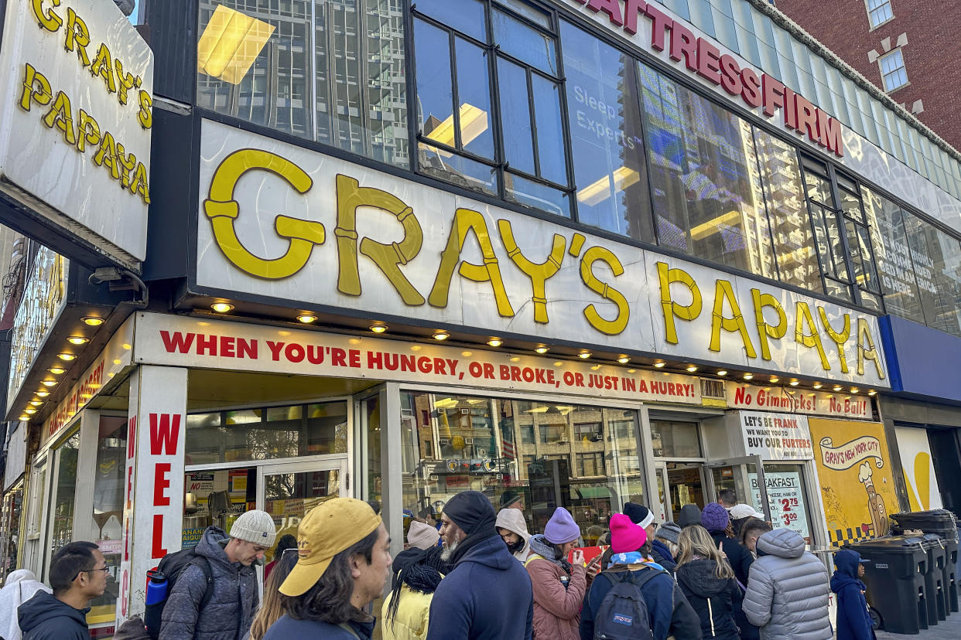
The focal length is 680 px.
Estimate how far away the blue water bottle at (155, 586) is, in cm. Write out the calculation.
Opposite edges: (155, 568), (152, 605)
Real span ≈ 22.4 cm
Apparent span = sqrt((155 - 152)^2 + (605 - 568)^2) = 37 px
Depth = focal length * real span / apparent span = 680 * 22.4 / 37 = 411.7 cm
